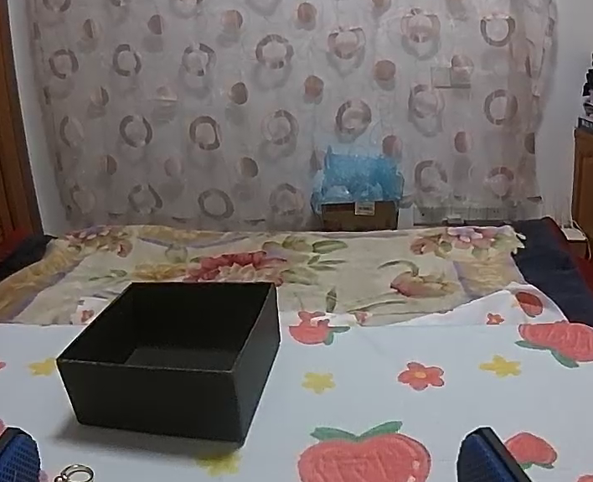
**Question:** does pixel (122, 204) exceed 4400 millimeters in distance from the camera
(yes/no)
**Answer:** No.

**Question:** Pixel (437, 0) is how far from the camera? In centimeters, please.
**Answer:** The estimated depth of pixel (437, 0) from the camera is 193.0 centimeters.

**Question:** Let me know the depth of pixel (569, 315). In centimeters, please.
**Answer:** From the viewpoint of this photo, pixel (569, 315) is 95.1 centimeters away.

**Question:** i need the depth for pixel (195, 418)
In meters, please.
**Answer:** Pixel (195, 418) lies at roughly 0.311 meters from the camera.

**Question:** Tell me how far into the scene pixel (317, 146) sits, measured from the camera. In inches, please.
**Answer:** Pixel (317, 146) lies at roughly 86.6 inches from the camera.

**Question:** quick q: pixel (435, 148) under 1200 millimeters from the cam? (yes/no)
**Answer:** No.

